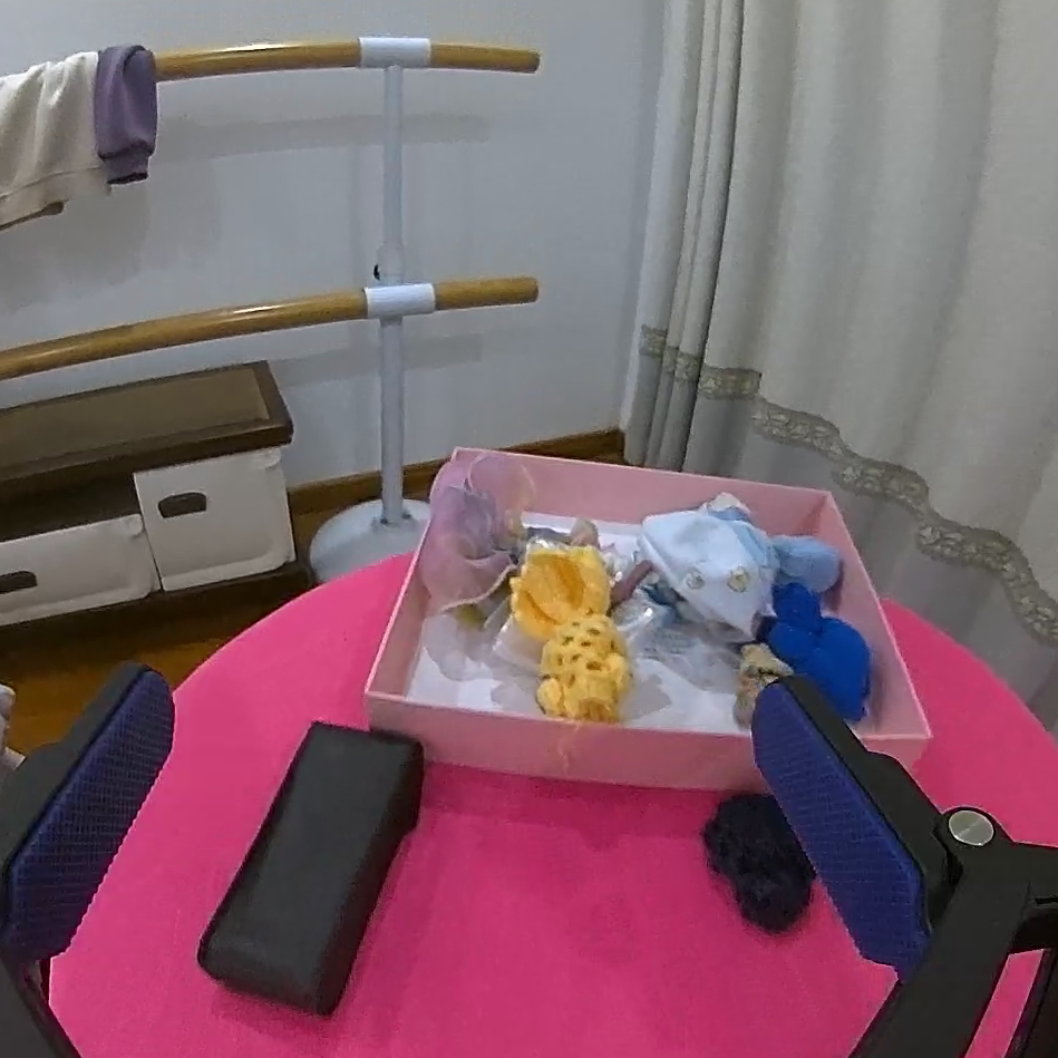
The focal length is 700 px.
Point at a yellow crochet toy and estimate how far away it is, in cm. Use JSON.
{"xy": [575, 641], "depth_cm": 30.8}
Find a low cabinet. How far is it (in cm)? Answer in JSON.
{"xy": [46, 502], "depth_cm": 118.6}
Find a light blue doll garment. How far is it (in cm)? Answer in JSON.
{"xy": [715, 563], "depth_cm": 36.5}
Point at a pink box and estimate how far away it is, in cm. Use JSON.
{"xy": [547, 741], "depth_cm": 30.3}
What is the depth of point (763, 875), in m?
0.24
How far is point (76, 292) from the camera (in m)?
1.28
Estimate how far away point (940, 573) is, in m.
0.99
